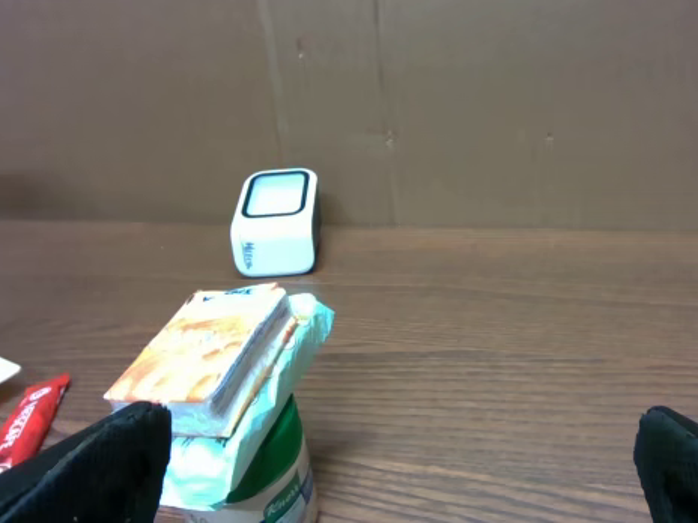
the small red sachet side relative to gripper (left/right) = left
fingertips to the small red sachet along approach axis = 17.4 centimeters
